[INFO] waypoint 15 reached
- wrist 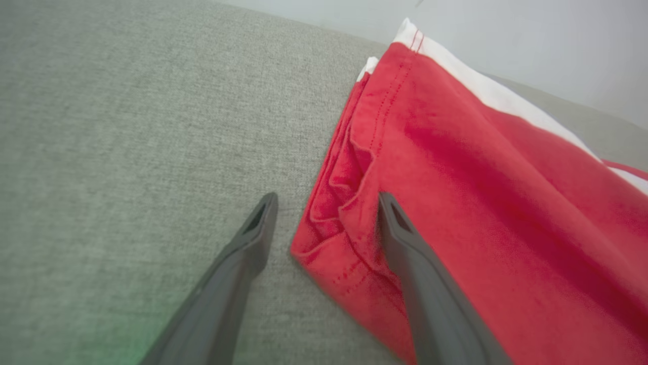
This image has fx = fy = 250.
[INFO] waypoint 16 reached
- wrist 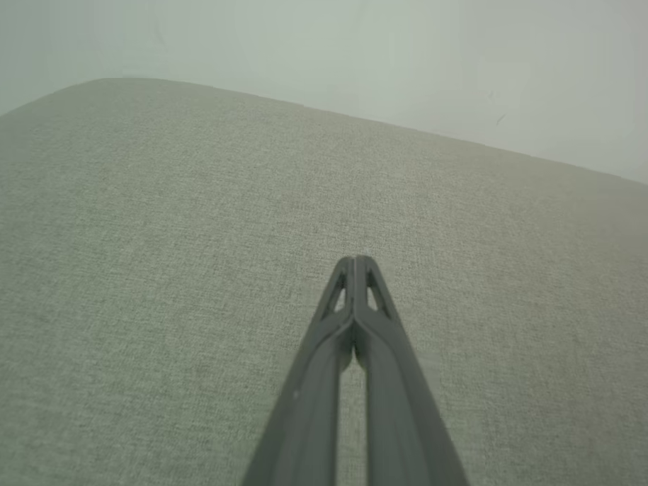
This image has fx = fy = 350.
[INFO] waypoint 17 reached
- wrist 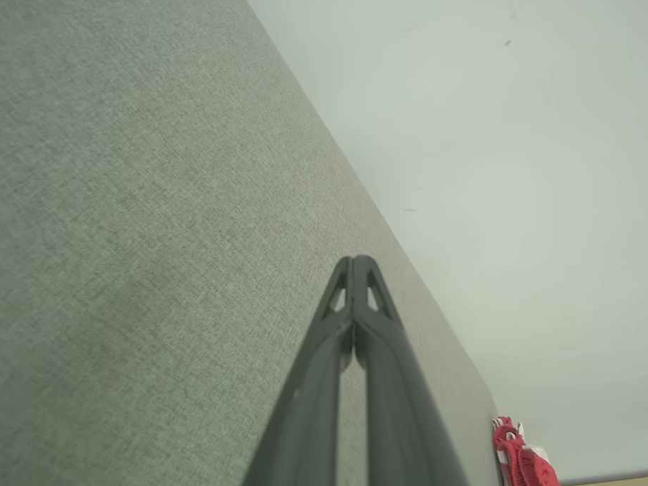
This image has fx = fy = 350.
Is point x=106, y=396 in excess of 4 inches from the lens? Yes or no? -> yes
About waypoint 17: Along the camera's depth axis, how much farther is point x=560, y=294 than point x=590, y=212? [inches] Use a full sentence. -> Taking point x=590, y=212 as the reference, point x=560, y=294 is farther away by 3.5 inches.
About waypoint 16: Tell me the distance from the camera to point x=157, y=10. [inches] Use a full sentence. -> Judging by eye, point x=157, y=10 is 22.2 inches from the camera.
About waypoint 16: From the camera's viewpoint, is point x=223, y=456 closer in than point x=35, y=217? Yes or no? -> yes
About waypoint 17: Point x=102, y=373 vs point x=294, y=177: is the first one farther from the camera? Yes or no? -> no
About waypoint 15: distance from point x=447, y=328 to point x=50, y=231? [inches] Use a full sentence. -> A straight line from point x=447, y=328 to point x=50, y=231 would be 4.9 inches long.
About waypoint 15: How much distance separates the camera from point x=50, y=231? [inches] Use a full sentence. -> The camera is separated from point x=50, y=231 by 3.0 inches.
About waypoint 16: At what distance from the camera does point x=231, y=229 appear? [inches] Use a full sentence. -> In camera coordinates, point x=231, y=229 has a depth of 9.0 inches.
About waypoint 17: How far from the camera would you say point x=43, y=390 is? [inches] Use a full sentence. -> The scene depth at point x=43, y=390 is 4.9 inches.
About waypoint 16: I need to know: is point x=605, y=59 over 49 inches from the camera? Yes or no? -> no
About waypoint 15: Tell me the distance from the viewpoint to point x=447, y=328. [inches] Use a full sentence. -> The distance between the lens and point x=447, y=328 is 2.3 inches.
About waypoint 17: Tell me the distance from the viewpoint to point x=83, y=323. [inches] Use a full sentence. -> Along the camera's viewing axis, point x=83, y=323 is 5.6 inches out.
